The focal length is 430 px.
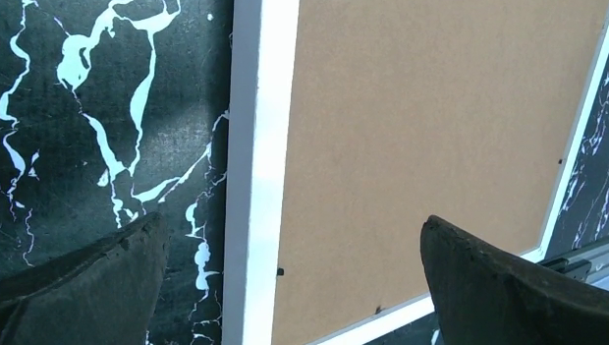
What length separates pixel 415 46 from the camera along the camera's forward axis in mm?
231

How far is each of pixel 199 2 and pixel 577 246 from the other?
572mm

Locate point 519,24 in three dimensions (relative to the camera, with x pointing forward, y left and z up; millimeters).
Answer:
(280, -142, 98)

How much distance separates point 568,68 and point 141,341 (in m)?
0.360

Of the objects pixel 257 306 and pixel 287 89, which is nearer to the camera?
pixel 287 89

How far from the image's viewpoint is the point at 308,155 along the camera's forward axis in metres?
0.213

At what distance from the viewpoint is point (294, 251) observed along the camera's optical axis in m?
0.229

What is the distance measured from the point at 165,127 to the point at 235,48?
0.047 meters

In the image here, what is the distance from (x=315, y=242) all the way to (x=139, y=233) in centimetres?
12.9

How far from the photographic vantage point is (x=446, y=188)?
0.292m

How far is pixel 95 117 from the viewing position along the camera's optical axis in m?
0.170

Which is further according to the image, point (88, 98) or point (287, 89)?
point (287, 89)

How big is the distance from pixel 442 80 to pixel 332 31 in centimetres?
9.0

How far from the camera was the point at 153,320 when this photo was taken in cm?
21.7

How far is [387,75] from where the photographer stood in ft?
0.742

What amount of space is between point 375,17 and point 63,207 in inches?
6.55

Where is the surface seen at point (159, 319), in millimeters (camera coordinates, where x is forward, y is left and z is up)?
(219, 75, -76)

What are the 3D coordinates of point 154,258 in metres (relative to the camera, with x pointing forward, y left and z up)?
(0.134, 0.047, -0.027)

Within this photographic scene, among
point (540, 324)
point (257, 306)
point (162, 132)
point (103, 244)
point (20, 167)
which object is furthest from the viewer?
point (257, 306)

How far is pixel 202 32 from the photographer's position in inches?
7.21

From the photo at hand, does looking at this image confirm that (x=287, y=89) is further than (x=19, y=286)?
Yes

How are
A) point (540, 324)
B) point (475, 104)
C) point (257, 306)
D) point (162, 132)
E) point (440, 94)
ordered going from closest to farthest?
1. point (540, 324)
2. point (162, 132)
3. point (257, 306)
4. point (440, 94)
5. point (475, 104)

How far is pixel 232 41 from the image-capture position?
0.192 meters
